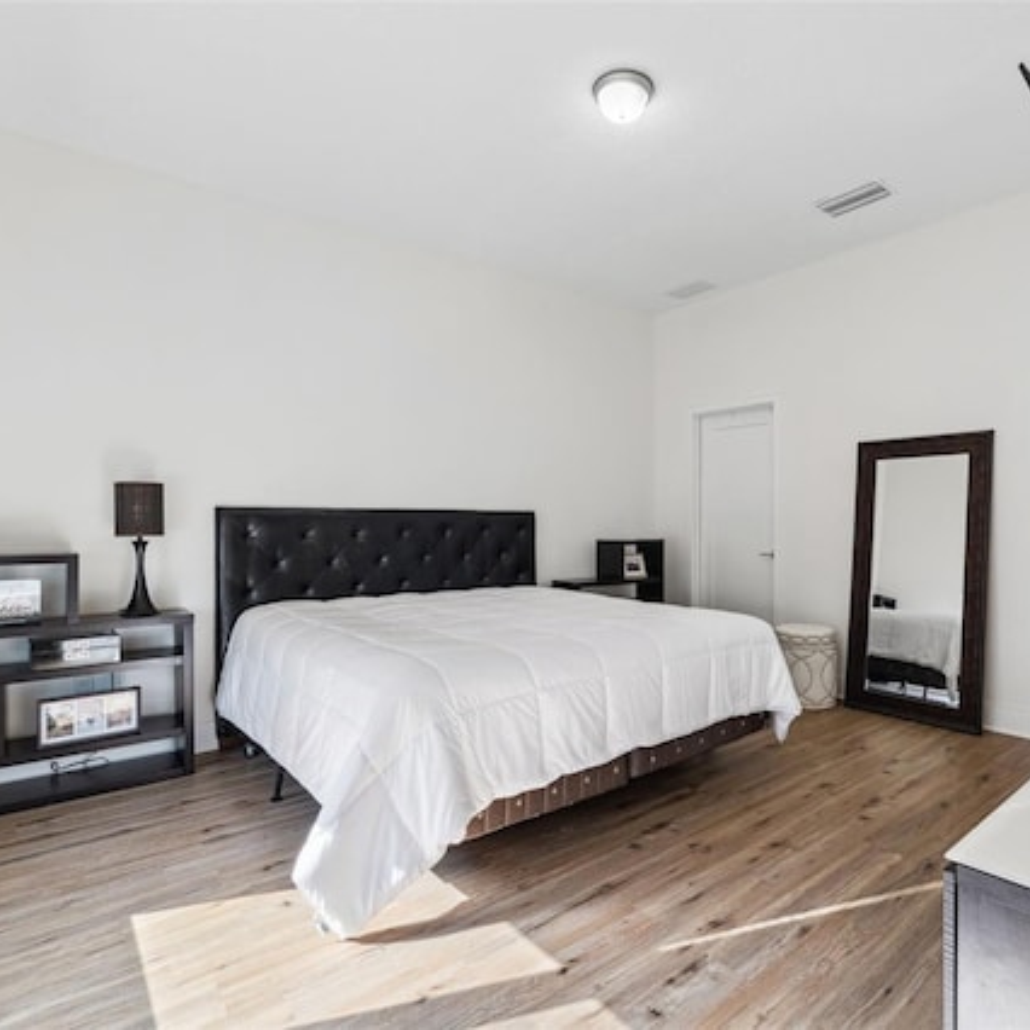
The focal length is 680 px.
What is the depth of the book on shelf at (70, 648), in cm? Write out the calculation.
Opposite edges: (29, 655), (122, 647)
Actual size ≈ 39.5 cm
Size in the image = √((122 − 29)² + (655 − 647)²) = 93 px
Depth = focal length × actual size / size in the image = 680 × 39.5 / 93 = 288.8 cm
